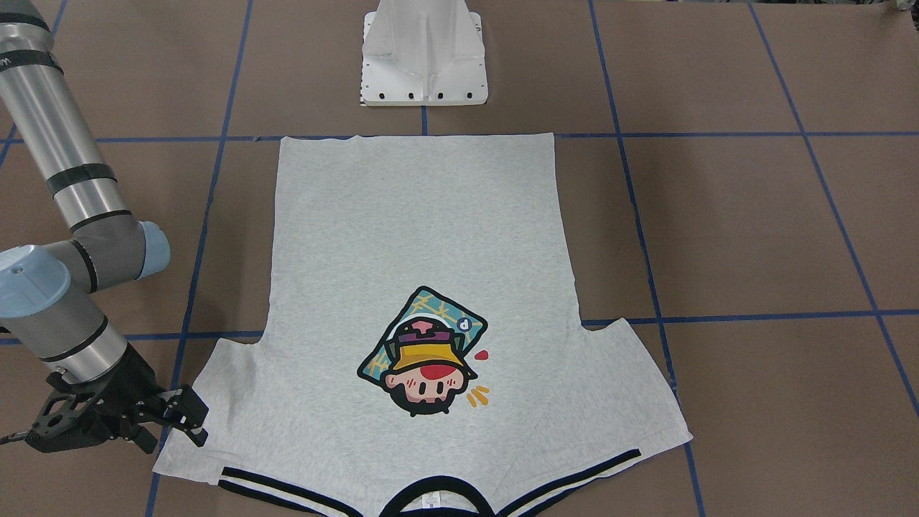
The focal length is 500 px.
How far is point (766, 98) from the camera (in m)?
1.082
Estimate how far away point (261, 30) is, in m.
1.103
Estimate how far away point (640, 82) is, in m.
1.085
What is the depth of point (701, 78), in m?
1.109
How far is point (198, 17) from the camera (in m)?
1.115
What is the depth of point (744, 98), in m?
1.082
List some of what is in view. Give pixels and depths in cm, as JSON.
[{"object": "grey cartoon print t-shirt", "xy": [423, 347], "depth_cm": 81.4}]
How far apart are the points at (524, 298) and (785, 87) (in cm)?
79.7
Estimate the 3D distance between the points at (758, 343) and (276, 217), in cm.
87.5
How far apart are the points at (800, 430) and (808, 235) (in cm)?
37.8
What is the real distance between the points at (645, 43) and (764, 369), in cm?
75.2
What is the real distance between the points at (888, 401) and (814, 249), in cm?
27.9
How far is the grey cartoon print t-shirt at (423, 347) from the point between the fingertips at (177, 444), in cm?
37.5
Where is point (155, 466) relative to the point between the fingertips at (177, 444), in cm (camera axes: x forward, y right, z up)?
2.6, -4.7, -4.1
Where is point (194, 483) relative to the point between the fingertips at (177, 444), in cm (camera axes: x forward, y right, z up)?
2.6, 1.0, -6.6
